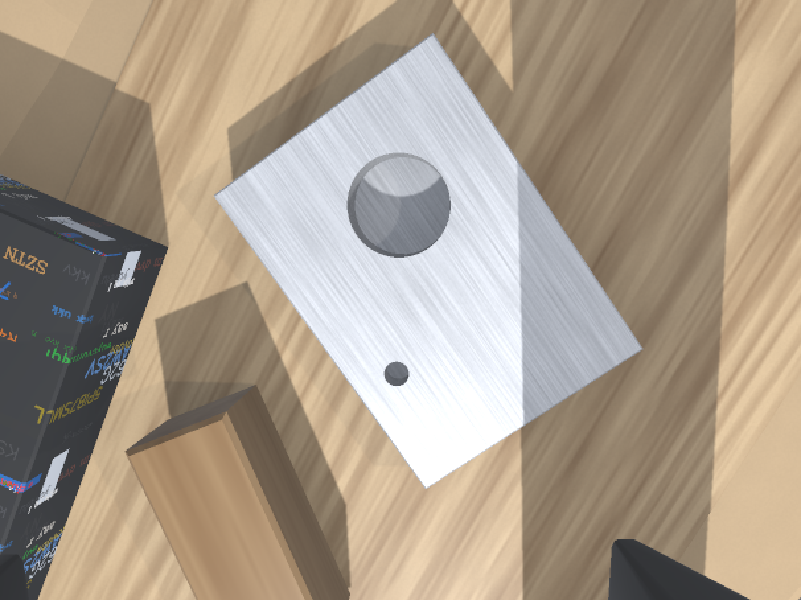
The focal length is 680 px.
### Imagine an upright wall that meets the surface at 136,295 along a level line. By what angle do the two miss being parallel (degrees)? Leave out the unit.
0

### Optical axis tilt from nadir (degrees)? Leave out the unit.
8

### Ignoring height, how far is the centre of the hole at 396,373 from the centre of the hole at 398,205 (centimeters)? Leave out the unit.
4.8

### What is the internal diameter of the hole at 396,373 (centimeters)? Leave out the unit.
0.7

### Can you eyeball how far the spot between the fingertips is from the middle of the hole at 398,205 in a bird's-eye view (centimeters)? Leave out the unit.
5.0

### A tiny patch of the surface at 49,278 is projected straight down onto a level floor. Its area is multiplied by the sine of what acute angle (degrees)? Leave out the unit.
90

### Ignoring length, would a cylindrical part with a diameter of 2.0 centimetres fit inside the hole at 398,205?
yes

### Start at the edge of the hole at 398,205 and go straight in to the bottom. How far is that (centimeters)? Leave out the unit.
1.6

